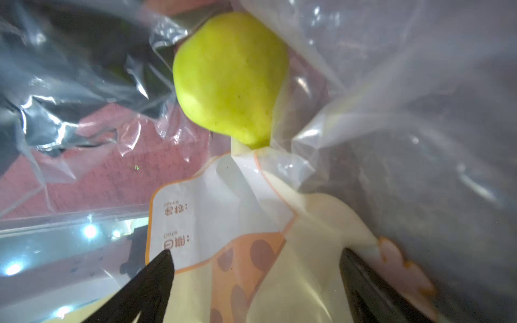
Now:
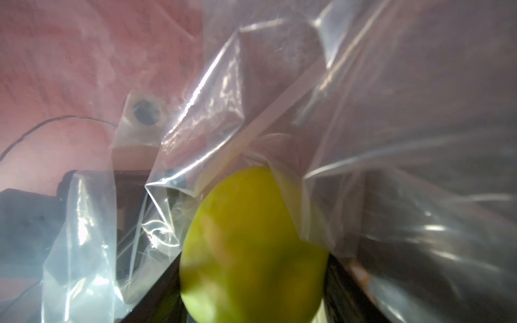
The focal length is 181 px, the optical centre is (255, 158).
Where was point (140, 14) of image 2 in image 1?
out of view
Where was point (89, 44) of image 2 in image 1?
out of view
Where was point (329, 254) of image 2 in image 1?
moved
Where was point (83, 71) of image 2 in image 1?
out of view
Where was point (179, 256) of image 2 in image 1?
moved
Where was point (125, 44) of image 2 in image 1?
out of view
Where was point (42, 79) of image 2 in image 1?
out of view
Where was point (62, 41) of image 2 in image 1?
out of view
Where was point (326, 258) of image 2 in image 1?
moved
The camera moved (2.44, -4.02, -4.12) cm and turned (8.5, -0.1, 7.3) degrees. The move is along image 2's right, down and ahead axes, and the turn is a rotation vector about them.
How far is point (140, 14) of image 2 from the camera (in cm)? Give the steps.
Match in image 1: out of view, so can't triangulate
Depth ≈ 36.4 cm
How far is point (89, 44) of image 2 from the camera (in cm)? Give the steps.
Match in image 1: out of view, so can't triangulate
Depth ≈ 35.5 cm
